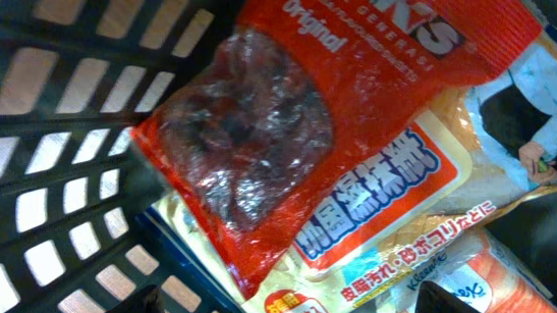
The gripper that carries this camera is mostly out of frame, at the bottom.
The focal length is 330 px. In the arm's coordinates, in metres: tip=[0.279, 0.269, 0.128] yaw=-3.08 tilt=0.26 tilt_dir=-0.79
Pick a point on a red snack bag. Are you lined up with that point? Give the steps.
Red snack bag: pixel (330, 67)
Going straight down, the gripper lands at: (316, 214)
Offset right in the image: about 0.006 m
Offset up in the image: about 0.068 m
Image right, in the arm's axes = (cos(yaw), sin(yaw)) = (cos(-3.08), sin(-3.08)) = (-0.998, -0.062)
Image up, in the arm's axes = (-sin(yaw), cos(yaw)) = (0.062, -0.998)
Move = offset right * image right + offset up * image up = 0.006 * (-0.998, -0.062) + 0.068 * (0.062, -0.998) = (-0.002, -0.068) m
Target = tip + move = (0.279, 0.269) + (-0.002, -0.068) = (0.277, 0.201) m
Length of the move = sqrt((-0.002)^2 + (-0.068)^2) = 0.068 m
Lined up (within 0.02 m)? 0.068 >= 0.02, so no
